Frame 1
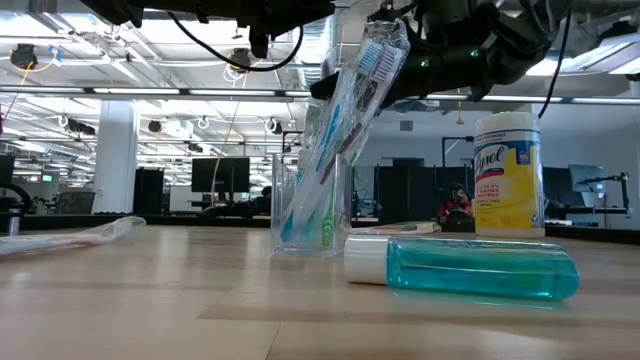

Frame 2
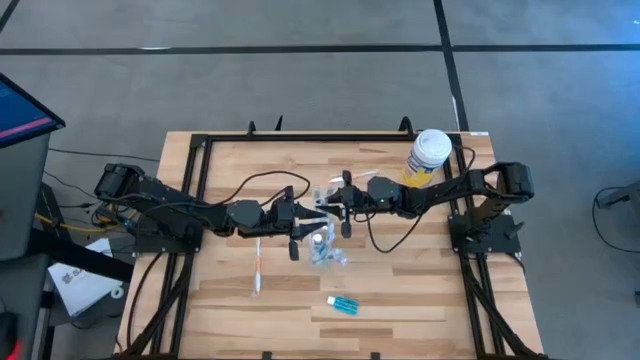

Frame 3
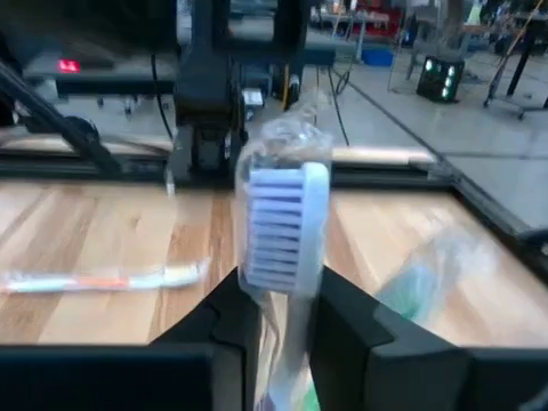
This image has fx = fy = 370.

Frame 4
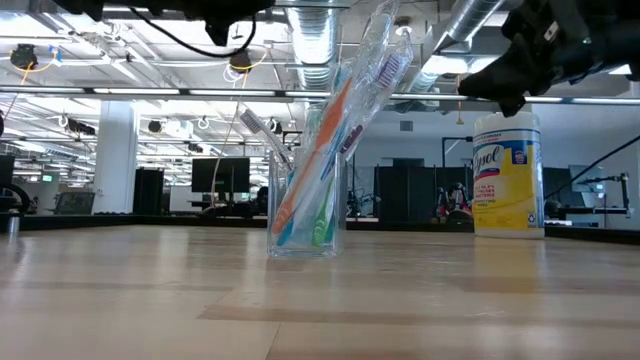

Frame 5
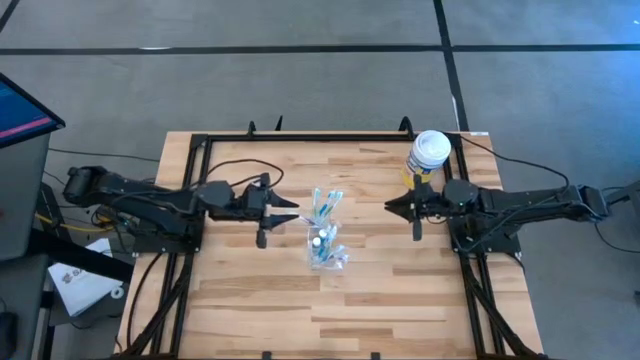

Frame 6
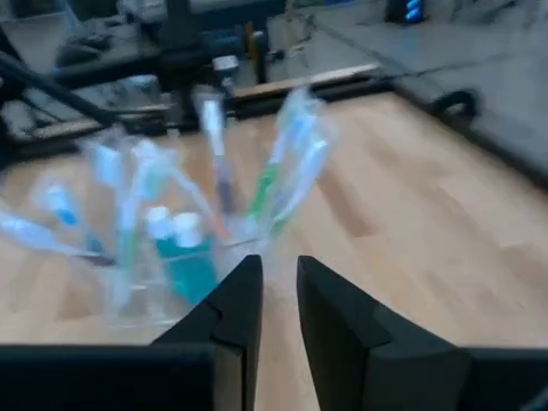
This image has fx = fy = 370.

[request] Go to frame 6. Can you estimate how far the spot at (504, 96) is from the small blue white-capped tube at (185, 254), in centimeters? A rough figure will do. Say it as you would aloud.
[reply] Three hundred two centimetres
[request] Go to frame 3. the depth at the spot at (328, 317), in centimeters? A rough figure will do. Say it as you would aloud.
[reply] Eight centimetres
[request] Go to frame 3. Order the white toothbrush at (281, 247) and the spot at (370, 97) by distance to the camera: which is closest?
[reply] The white toothbrush at (281, 247)
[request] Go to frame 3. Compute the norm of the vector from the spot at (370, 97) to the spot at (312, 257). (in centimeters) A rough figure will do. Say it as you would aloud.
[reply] Four hundred eighty centimetres
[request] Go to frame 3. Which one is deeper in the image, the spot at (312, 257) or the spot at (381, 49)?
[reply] The spot at (381, 49)
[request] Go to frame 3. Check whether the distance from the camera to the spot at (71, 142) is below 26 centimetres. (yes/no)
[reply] No
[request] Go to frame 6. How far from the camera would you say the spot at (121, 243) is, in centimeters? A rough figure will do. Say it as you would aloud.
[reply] Twenty-eight centimetres
